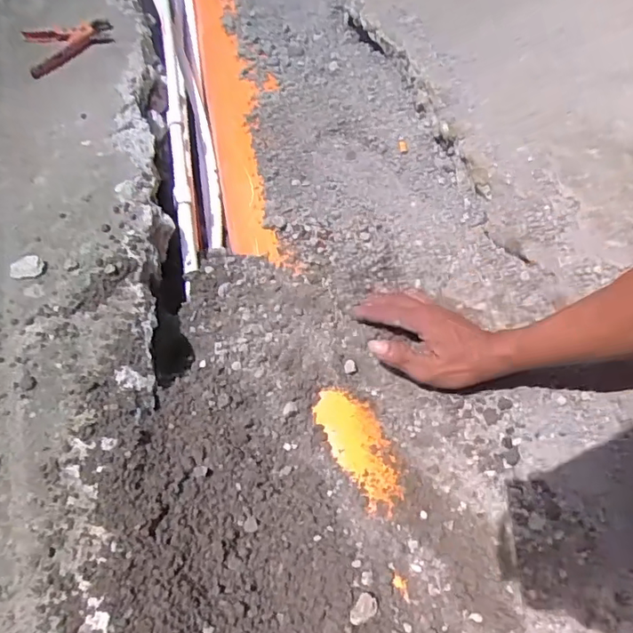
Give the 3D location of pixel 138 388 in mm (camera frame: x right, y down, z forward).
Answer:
(-176, 71, 549)

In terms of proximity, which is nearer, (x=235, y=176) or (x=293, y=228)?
(x=293, y=228)

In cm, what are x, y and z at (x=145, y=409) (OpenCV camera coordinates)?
(-16.6, 9.0, 54.2)

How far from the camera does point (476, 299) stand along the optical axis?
631 mm

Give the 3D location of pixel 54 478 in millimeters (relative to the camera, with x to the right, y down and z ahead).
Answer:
(-223, 138, 475)

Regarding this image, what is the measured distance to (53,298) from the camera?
24.01 inches

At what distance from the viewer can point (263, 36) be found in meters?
1.082

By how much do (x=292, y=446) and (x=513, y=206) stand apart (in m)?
0.374

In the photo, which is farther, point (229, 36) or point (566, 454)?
point (229, 36)

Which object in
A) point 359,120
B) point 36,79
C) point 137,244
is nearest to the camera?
point 137,244

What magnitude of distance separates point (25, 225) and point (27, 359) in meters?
0.221

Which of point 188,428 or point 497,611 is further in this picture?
point 188,428

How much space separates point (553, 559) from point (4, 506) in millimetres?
457

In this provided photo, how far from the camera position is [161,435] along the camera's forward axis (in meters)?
0.527

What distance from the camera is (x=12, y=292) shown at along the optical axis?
620mm

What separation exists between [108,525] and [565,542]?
380mm

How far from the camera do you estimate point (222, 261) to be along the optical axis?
76.2 centimetres

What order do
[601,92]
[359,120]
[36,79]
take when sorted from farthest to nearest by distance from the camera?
1. [36,79]
2. [359,120]
3. [601,92]

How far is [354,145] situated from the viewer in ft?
2.732

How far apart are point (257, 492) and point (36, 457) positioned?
0.646 feet

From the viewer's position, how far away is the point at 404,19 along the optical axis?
93.9 cm

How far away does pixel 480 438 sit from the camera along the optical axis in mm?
523

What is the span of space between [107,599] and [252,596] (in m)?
0.113
